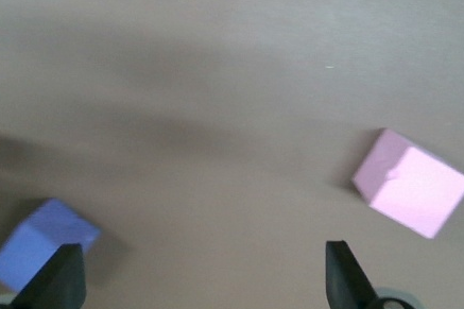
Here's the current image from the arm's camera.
With respect to the gripper tips, the lateral displacement of the pink block is 0.149 meters to the right.
Measured along the approach axis, the fingertips are short of the pink block by 0.165 meters.
